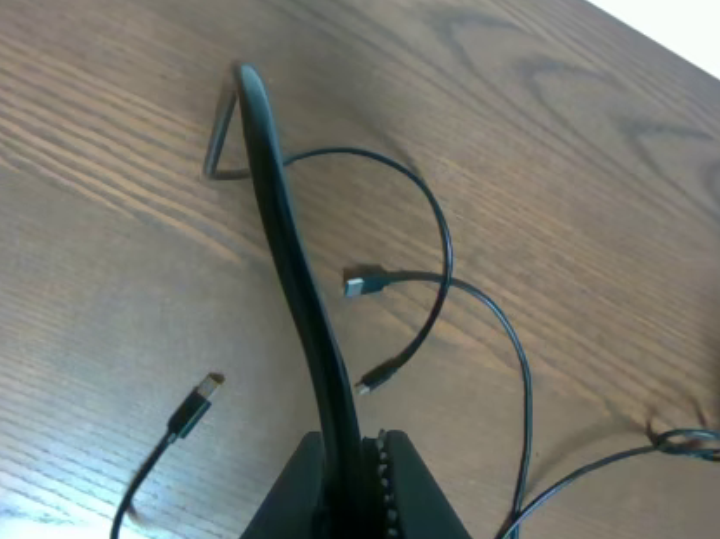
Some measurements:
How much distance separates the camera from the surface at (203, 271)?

about 37.7 centimeters

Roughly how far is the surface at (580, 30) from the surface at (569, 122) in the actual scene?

about 9.3 centimeters

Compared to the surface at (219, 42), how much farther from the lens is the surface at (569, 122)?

about 7.9 centimeters

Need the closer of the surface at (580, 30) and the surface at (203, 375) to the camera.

the surface at (203, 375)

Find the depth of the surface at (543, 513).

about 42.0 centimeters

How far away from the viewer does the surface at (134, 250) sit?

about 36.6 centimeters

